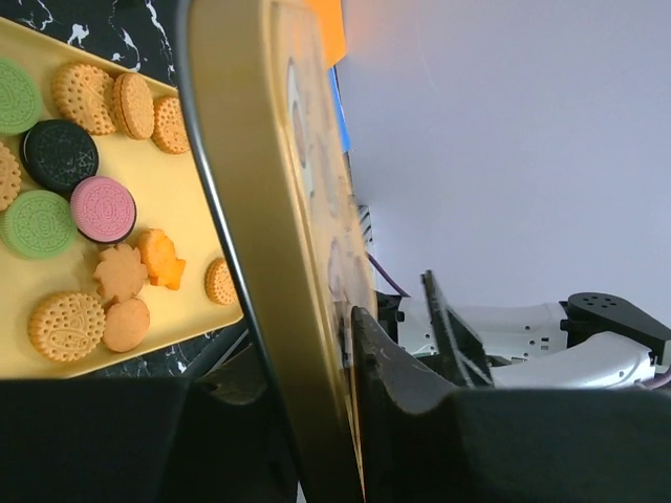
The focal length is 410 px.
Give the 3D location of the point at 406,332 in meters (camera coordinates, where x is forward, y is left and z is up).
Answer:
(0.503, -0.085, -0.095)

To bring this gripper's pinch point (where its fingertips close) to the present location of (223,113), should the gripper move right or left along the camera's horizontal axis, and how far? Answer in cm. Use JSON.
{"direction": "left", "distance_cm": 1.7}

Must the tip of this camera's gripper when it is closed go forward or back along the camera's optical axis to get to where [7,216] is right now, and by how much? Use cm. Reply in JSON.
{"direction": "forward", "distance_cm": 8.9}

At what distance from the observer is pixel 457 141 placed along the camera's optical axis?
724 millimetres

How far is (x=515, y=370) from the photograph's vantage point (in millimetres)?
366

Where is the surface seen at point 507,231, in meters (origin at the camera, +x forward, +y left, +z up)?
(0.766, -0.321, 0.046)

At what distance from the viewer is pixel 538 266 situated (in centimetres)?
77.8

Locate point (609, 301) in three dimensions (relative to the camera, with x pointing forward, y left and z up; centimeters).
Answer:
(45.3, -30.5, -5.2)

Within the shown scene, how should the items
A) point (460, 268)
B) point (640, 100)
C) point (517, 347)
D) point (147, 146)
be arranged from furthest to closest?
point (460, 268) → point (640, 100) → point (517, 347) → point (147, 146)

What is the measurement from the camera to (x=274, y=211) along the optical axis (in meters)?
0.073

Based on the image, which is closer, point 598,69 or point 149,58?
point 149,58

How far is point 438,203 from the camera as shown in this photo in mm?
792

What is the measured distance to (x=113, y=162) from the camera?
1.003 feet

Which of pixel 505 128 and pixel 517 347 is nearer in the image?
pixel 517 347

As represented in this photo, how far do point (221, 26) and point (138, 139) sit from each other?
0.284 meters

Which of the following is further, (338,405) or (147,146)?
(147,146)

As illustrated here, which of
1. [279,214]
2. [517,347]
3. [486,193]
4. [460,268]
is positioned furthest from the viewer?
[460,268]

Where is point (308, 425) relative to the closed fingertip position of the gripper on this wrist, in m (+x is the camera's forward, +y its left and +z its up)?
(-0.064, 0.004, -0.016)

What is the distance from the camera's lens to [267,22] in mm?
67

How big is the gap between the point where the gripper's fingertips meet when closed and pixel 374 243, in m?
0.746

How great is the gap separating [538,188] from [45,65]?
0.703m

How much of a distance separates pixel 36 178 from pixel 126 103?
79mm

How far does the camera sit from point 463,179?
0.751m

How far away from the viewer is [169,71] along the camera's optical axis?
356 millimetres

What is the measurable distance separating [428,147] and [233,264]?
724mm

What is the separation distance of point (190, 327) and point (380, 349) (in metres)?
0.334

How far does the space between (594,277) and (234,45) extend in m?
0.845
